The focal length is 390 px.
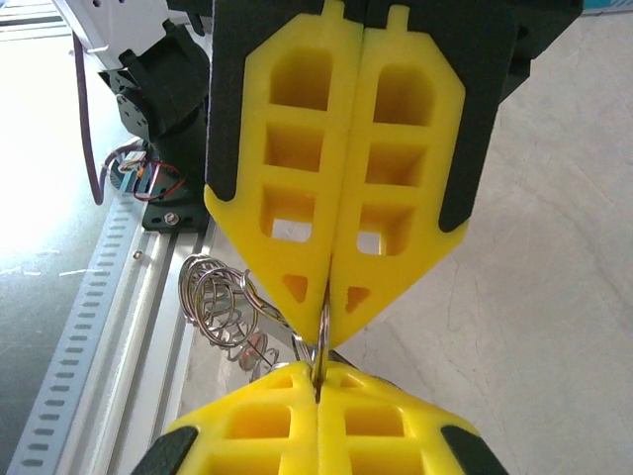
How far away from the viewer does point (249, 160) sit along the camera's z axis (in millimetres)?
71

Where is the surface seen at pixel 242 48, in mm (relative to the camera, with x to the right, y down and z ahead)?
(-12, -33, 67)

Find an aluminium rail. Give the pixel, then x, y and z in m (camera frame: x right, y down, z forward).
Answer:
[109,327], at (-0.187, 0.081, 0.356)

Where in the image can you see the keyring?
[322,336]

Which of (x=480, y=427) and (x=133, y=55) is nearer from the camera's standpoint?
(x=480, y=427)

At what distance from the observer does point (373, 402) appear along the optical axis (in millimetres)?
71

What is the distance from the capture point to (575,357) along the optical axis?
29.7 cm

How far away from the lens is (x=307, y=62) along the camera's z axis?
69 mm

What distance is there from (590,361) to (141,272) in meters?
0.40

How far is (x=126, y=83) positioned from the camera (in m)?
0.32

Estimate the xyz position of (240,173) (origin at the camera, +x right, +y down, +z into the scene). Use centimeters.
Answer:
(-1.3, -1.2, 7.2)

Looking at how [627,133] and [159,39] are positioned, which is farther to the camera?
[627,133]

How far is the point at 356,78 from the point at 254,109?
0.061 ft

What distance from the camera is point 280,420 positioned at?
7.1 cm

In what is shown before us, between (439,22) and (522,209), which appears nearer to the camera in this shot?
(439,22)

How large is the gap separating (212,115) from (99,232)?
1.330 feet

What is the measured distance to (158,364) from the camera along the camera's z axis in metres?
0.33

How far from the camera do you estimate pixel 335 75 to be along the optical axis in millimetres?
67

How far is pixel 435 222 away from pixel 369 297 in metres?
0.02
